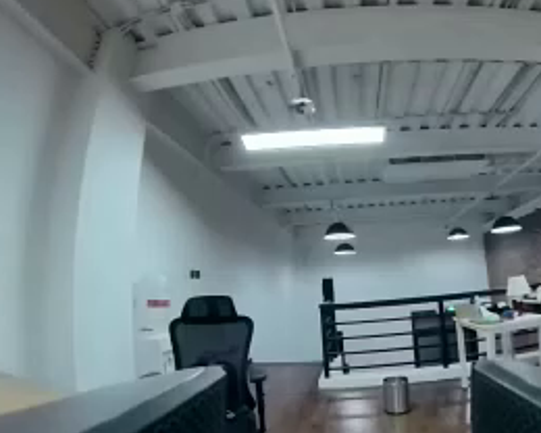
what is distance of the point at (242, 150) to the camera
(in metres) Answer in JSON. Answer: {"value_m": 3.72}
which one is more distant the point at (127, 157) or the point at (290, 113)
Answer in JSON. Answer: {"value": "point at (290, 113)"}
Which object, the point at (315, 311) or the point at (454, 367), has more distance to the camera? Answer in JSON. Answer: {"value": "point at (315, 311)"}
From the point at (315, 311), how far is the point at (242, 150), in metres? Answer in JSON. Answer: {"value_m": 2.37}
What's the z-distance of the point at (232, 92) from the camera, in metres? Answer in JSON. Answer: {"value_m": 2.75}
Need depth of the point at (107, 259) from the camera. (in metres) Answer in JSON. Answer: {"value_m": 1.86}
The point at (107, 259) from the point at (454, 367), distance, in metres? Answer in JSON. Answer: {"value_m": 3.70}
